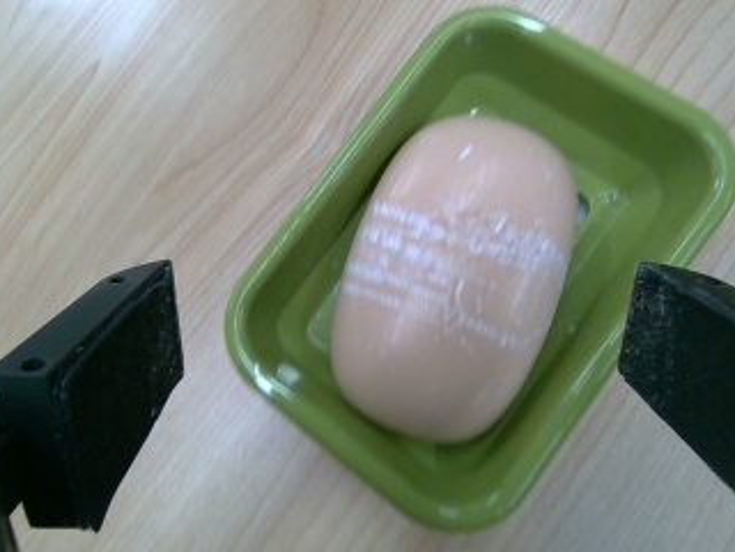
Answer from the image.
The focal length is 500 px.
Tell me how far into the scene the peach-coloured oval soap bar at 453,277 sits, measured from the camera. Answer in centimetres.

12.7 centimetres

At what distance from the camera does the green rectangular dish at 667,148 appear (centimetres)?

13.9 centimetres

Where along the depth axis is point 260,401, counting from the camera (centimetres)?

16.7 centimetres

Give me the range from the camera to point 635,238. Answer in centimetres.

15.0 centimetres

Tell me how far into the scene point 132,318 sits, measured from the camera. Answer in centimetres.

7.8 centimetres

